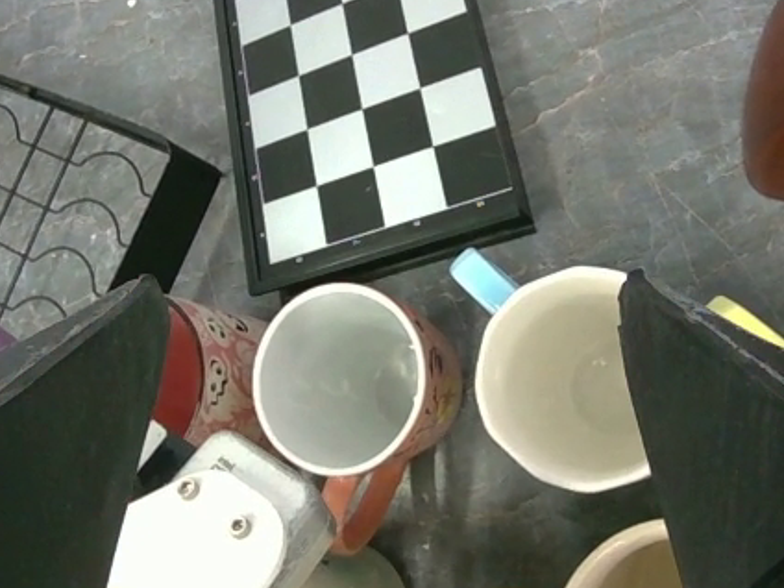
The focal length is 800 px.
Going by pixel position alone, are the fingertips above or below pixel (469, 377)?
Above.
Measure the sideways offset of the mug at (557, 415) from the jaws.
Right: 2.6in.
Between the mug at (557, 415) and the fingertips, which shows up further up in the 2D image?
The fingertips.
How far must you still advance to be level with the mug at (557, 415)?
Approx. 2.2in.
